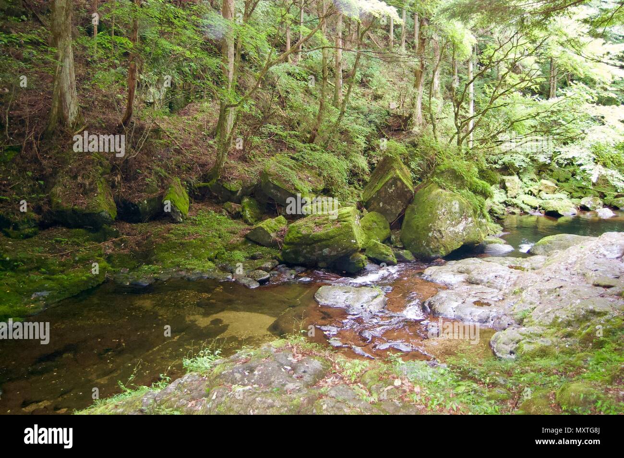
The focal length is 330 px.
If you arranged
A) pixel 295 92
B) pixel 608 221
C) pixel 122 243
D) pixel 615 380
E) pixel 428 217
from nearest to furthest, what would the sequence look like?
pixel 615 380 → pixel 122 243 → pixel 428 217 → pixel 295 92 → pixel 608 221

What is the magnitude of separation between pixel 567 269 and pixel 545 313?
2161 millimetres

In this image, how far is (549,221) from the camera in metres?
17.0

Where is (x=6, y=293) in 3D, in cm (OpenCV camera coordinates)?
(-608, 128, 666)

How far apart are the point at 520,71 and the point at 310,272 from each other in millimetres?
15052

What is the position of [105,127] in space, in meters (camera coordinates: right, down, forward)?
(-6.18, -3.03, 10.03)

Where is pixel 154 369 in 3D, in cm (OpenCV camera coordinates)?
(-243, 216, 516)

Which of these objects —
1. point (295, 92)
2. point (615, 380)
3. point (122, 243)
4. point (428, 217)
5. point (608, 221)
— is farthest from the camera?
point (608, 221)

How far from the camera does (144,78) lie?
37.0ft

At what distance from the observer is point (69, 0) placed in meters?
8.19

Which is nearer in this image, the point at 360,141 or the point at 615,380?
the point at 615,380

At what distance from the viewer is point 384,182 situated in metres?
12.2

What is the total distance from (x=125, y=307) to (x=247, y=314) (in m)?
2.58

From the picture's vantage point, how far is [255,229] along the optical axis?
1049 cm

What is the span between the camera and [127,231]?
979 centimetres

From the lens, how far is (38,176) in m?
8.77

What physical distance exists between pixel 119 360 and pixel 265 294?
3.50 metres

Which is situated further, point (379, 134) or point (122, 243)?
point (379, 134)

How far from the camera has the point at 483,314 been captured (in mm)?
6602

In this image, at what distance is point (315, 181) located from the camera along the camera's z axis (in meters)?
12.6

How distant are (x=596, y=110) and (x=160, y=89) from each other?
1489cm

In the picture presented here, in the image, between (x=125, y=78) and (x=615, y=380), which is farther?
(x=125, y=78)

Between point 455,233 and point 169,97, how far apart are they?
38.6 ft
